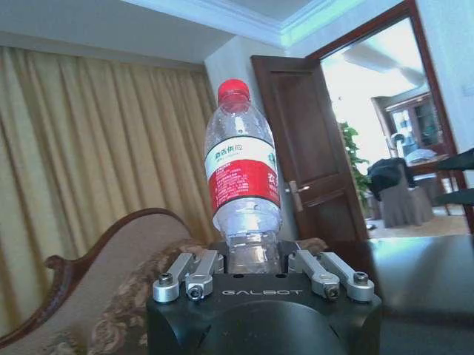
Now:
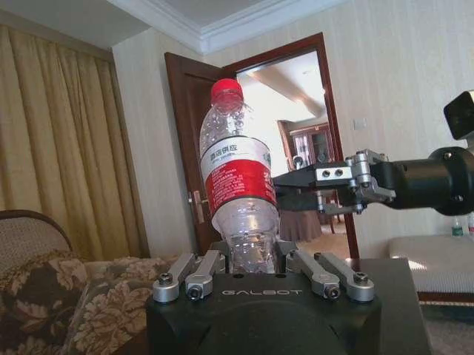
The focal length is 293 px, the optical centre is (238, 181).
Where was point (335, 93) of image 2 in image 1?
[435, 59]
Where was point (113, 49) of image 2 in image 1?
[205, 62]
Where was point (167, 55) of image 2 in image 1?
[253, 58]
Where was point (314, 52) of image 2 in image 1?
[406, 20]
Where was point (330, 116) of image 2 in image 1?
[432, 85]
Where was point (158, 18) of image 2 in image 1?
[241, 25]
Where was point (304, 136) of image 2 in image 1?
[404, 110]
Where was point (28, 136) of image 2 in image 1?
[150, 148]
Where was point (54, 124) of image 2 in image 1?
[167, 135]
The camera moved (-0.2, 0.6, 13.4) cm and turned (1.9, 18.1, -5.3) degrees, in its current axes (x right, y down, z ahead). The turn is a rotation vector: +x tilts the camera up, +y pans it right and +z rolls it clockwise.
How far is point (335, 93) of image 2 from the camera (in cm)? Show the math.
In image 1: (435, 59)
Lens distortion: small
Corrected for the turn = (435, 59) rotated by (-1.9, -18.1, 5.3) degrees = (328, 98)
Parallax in x = 328 − 335 = -7 px, too small to triangulate
Estimated depth ≈ 234.5 cm
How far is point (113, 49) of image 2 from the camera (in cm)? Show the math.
In image 1: (205, 62)
Lens distortion: small
Corrected for the turn = (205, 62) rotated by (-1.9, -18.1, 5.3) degrees = (118, 57)
Parallax in y = 57 − 49 = 8 px, too small to triangulate
Estimated depth ≈ 232.0 cm
